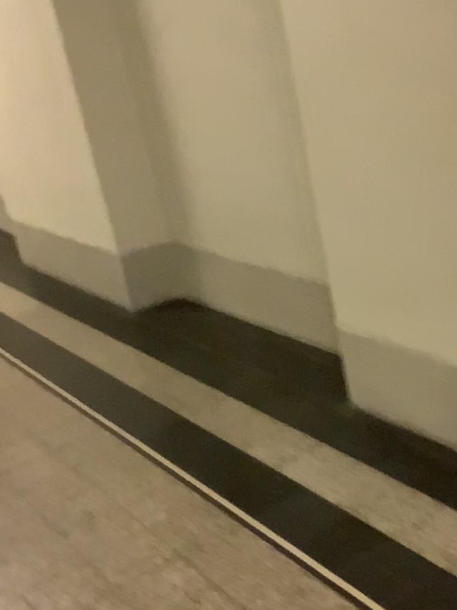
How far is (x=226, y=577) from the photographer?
2641mm

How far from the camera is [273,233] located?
3989 millimetres

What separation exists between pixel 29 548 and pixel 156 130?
2343 millimetres

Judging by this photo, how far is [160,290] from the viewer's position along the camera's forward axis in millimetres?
4983

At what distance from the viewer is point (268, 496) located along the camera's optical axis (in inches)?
118

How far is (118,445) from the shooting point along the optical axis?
11.7 feet

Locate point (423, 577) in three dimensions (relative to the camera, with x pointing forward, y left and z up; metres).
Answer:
(2.46, -0.48, -0.67)

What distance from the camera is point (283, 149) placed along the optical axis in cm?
373

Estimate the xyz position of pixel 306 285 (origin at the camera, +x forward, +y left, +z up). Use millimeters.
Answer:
(3891, -303, 75)

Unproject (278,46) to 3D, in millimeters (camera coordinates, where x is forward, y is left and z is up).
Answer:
(3526, -175, 907)

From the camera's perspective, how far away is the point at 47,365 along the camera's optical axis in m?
4.47

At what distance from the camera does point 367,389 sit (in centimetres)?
332

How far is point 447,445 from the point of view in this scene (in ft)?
9.96
